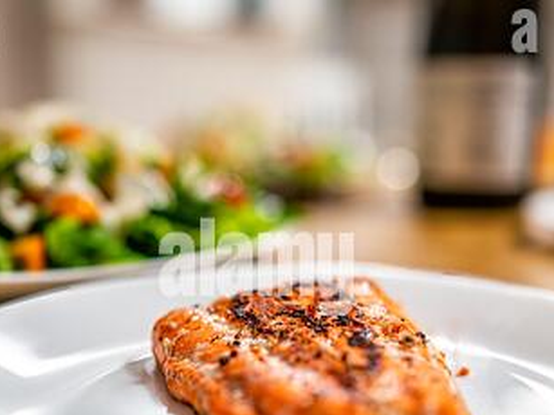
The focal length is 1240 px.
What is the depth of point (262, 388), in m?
0.431
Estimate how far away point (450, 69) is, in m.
0.864
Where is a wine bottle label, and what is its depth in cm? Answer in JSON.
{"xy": [477, 123], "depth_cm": 86.4}
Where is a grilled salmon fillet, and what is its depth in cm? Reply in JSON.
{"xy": [313, 376], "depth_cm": 43.4}
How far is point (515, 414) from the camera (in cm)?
45.0
